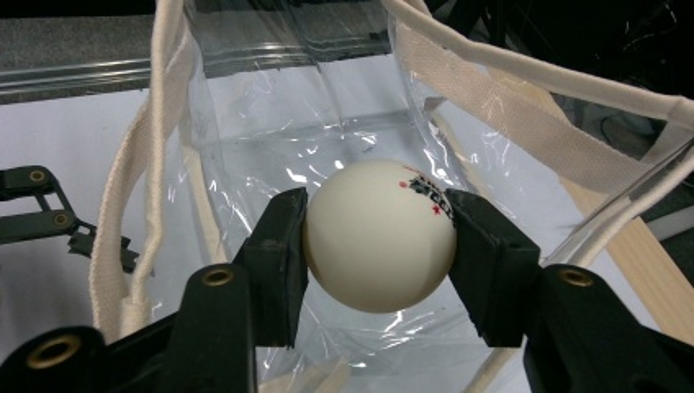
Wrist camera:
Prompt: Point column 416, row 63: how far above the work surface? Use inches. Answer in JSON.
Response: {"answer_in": 5.0}

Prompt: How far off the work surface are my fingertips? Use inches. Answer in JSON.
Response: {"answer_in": 7.1}

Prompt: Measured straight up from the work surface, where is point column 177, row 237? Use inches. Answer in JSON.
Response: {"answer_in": 0.0}

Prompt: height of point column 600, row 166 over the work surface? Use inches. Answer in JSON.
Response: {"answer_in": 6.3}

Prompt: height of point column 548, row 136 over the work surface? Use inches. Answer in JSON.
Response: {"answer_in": 5.8}

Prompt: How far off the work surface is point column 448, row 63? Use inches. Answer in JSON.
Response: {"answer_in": 5.5}

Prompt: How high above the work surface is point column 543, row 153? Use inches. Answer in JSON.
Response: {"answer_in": 5.5}

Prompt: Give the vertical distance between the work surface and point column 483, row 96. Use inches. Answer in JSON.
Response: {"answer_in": 5.1}

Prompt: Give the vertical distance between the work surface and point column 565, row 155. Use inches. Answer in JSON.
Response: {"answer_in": 5.9}

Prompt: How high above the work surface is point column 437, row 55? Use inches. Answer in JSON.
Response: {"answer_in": 5.5}

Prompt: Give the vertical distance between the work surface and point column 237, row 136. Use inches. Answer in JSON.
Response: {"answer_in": 0.0}

